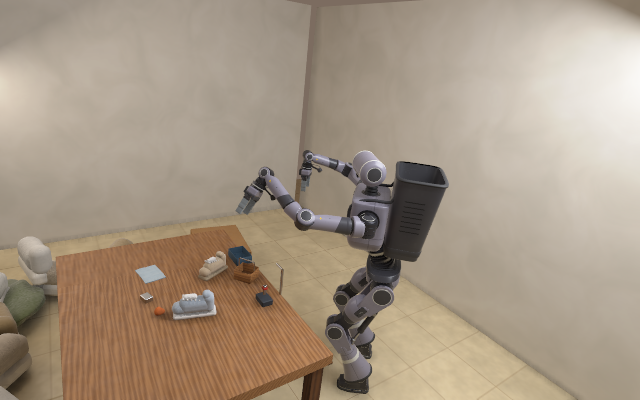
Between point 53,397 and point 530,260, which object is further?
point 530,260

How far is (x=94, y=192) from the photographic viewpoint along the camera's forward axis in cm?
344.8

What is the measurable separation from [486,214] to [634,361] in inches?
44.79

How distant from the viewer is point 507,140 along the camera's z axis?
250.9 cm

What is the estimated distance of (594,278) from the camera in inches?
85.88

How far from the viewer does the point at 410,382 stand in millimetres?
2325

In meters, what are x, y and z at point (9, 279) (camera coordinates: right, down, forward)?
(-2.274, 0.582, 2.761)

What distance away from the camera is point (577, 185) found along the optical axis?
2.197 meters

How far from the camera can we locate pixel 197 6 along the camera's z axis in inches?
133.14

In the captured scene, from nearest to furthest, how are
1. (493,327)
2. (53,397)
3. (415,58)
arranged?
1. (53,397)
2. (493,327)
3. (415,58)

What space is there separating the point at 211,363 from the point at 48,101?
9.115 feet

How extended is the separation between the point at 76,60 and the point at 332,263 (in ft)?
9.030

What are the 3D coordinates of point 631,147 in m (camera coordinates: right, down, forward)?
(1.626, -0.274, 1.968)

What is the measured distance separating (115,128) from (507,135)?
3.192 metres

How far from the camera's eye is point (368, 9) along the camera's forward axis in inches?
135.06

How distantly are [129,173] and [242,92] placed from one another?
135.9 centimetres

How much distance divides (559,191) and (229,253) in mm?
1997

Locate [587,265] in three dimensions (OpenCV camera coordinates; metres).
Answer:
(1.563, 0.383, 2.203)

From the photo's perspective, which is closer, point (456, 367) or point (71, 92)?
point (456, 367)

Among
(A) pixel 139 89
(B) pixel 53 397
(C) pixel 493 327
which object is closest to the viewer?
(B) pixel 53 397

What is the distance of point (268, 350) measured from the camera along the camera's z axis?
1504 mm

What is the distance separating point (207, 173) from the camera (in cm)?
399.0
